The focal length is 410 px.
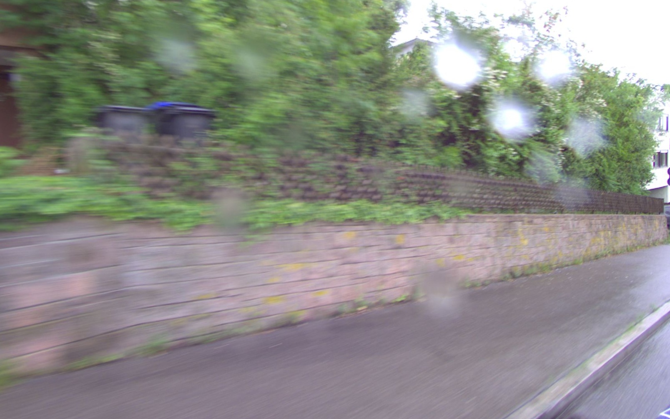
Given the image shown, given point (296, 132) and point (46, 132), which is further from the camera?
point (46, 132)

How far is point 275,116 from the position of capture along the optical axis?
449cm

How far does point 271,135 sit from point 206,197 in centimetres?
112

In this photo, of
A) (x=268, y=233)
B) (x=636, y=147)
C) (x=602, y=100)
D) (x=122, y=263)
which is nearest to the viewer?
(x=122, y=263)

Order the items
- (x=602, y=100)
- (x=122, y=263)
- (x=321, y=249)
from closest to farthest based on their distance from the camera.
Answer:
(x=122, y=263), (x=321, y=249), (x=602, y=100)

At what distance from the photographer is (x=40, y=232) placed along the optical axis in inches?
122

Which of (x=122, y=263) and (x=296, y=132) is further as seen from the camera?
(x=296, y=132)

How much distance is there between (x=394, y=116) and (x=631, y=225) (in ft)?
36.6

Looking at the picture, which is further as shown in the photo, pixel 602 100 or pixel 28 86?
pixel 602 100

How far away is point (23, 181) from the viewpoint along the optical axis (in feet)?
10.3

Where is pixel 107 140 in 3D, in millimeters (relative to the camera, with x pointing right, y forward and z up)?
(-1871, 3442, 545)

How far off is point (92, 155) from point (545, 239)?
335 inches

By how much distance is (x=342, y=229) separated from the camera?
5.00 m

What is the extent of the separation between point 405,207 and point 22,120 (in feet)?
20.5

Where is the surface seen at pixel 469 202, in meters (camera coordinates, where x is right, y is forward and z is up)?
(2.73, 8.38, 0.13)

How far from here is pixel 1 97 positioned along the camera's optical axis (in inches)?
317

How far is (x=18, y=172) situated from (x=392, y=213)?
4090 mm

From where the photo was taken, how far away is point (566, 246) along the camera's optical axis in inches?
375

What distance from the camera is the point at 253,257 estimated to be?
421 cm

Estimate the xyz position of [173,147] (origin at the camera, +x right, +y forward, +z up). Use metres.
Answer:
(-1.45, 3.76, 0.54)

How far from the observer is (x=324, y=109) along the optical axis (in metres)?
4.82

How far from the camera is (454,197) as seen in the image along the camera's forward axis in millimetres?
6658

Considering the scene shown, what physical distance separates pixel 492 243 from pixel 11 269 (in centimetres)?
657
